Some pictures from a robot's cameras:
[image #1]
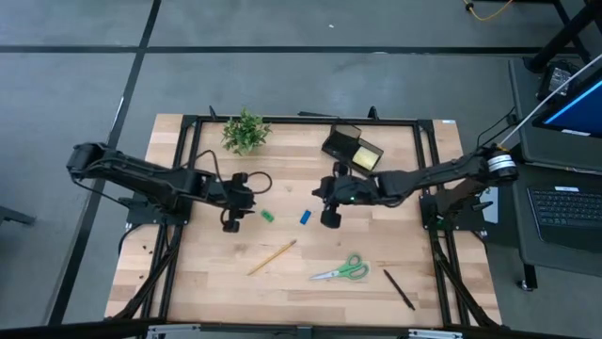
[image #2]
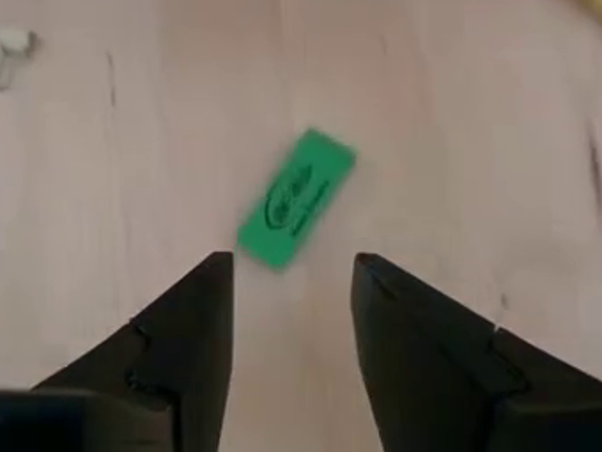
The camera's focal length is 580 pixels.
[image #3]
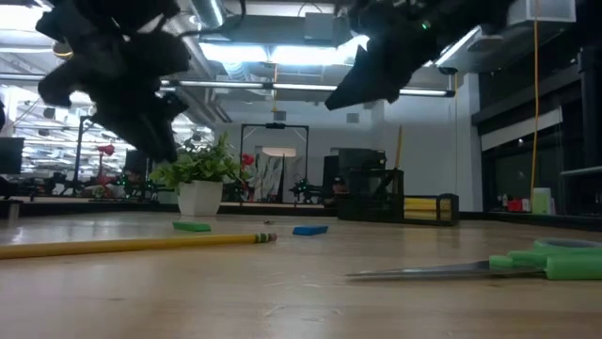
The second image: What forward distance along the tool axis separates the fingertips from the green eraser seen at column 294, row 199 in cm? The green eraser seen at column 294, row 199 is 8.4 cm ahead.
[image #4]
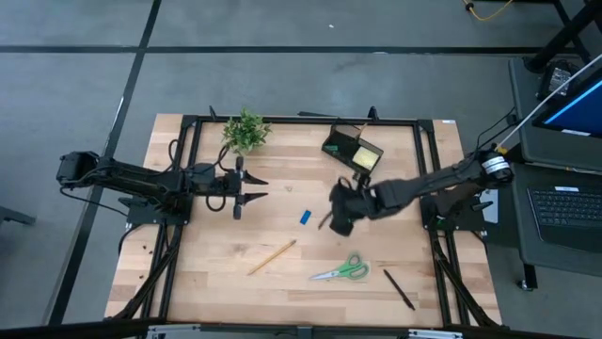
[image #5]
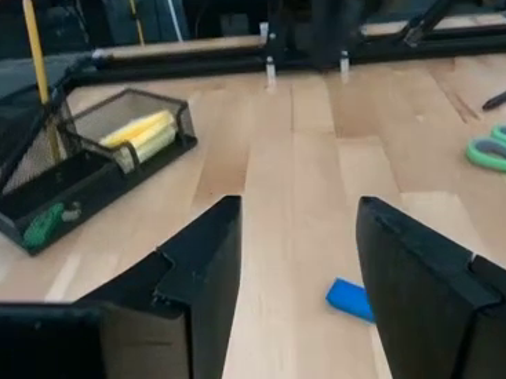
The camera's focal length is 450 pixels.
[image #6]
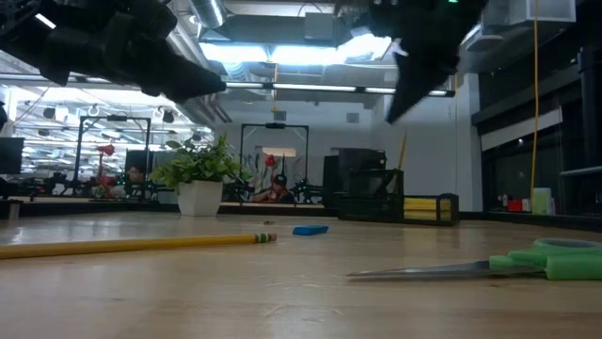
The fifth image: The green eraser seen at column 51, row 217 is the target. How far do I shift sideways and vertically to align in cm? Jog 18.9 cm to the left and 13.7 cm down.
